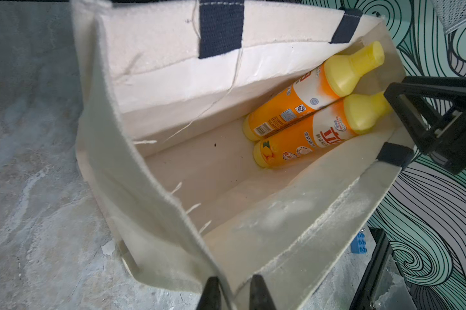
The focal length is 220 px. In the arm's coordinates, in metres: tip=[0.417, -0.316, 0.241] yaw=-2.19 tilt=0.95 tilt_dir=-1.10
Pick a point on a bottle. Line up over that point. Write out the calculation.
Bottle: pixel (330, 81)
Spot straight below the gripper: (232, 282)
Error right in the picture ≈ 0.173 m
Error up in the picture ≈ 0.195 m
Picture right, in the arm's axes = (cos(yaw), sin(yaw)) = (cos(-2.19), sin(-2.19)) = (-0.580, -0.814)
Picture up, in the arm's axes = (-sin(yaw), cos(yaw)) = (0.814, -0.580)
Move = error right * picture right + error up * picture up = 0.173 * (-0.580, -0.814) + 0.195 * (0.814, -0.580) = (0.058, -0.254) m
Goal = tip + move = (0.417, -0.316) + (0.058, -0.254) = (0.475, -0.570) m
Length of the move = sqrt(0.058^2 + (-0.254)^2) = 0.261 m
Lined up before moving (within 0.02 m)? 0.261 >= 0.02, so no
